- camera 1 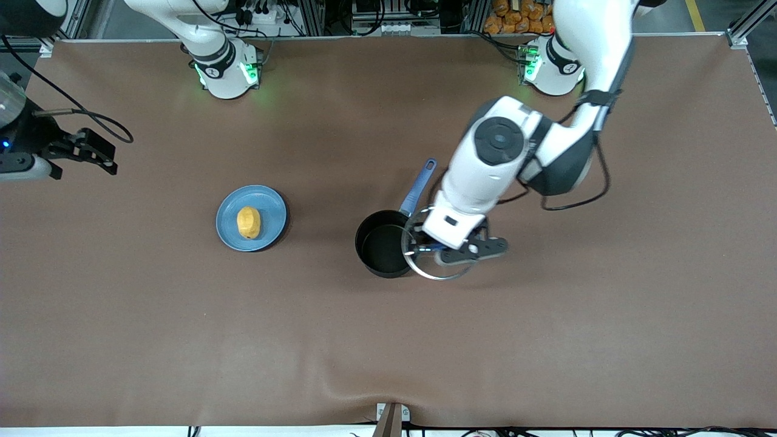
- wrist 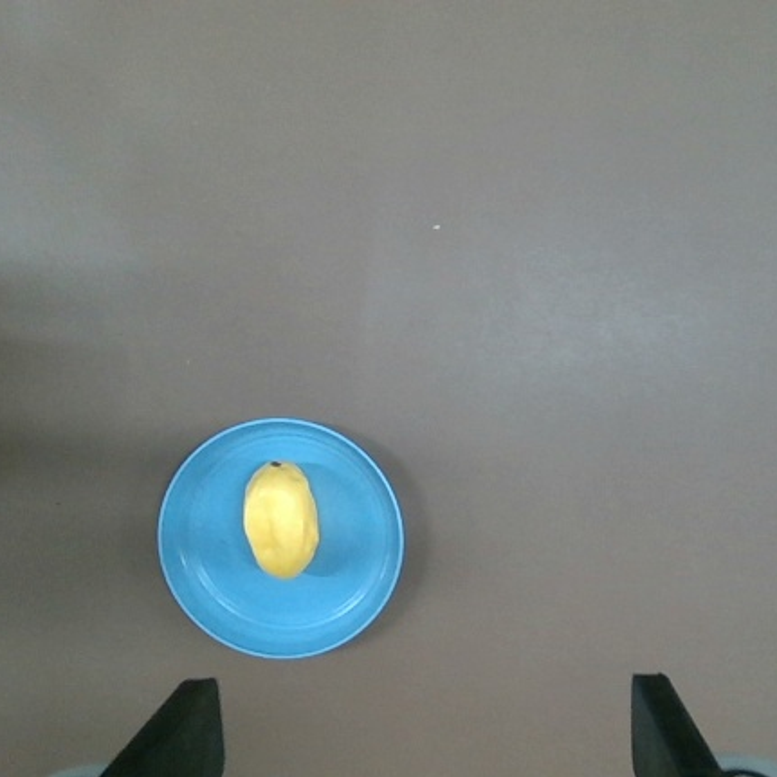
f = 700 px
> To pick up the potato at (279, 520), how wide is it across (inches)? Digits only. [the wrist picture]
2.1
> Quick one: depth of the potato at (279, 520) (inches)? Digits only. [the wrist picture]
20.5
